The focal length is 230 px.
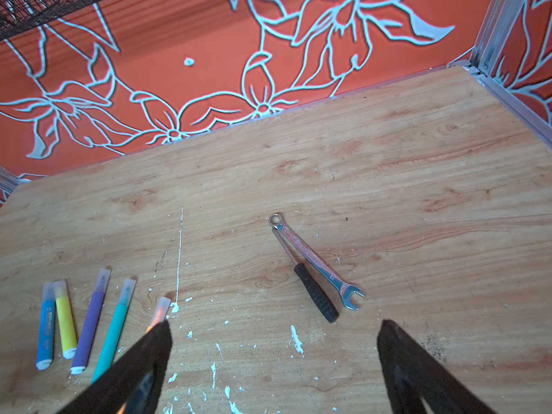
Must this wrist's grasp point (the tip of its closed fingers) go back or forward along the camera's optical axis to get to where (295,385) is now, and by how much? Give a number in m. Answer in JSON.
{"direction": "forward", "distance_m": 0.152}

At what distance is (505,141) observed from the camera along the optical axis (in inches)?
13.22

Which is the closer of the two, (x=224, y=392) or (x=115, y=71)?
(x=224, y=392)

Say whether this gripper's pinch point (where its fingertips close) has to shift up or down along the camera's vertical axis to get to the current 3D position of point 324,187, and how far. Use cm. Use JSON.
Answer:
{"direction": "up", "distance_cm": 7.8}

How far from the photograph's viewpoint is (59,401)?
0.300m

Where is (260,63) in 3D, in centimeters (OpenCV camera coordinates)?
(-3.1, -27.3, 46.2)

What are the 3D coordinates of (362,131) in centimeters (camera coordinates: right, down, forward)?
(15.6, -12.9, 41.8)

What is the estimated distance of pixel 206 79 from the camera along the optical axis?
481mm

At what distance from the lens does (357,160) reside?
0.385m

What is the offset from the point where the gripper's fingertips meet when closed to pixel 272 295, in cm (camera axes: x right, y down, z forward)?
(-0.3, 5.9, 20.8)

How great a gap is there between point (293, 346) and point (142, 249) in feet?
0.963

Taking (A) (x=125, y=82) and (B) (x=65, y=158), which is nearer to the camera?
(A) (x=125, y=82)

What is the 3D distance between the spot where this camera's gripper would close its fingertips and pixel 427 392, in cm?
5.3

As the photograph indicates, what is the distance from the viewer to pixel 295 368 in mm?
255

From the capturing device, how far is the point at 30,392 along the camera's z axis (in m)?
0.315

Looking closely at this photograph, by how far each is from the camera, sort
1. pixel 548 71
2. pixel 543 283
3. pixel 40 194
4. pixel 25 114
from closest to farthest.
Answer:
pixel 543 283 < pixel 548 71 < pixel 25 114 < pixel 40 194

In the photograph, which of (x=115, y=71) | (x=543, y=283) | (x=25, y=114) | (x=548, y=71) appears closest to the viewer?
(x=543, y=283)

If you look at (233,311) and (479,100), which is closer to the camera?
(233,311)

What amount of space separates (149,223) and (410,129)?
0.488 metres

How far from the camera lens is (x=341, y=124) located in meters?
0.442

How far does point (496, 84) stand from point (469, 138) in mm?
180

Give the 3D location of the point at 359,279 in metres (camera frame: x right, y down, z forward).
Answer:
(0.102, 0.083, 0.287)

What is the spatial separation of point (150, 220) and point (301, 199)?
284 mm

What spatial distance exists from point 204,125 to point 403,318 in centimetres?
53.2

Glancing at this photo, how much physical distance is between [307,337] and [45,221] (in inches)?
23.95

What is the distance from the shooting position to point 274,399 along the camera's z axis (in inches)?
9.67

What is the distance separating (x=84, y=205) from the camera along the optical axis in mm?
507
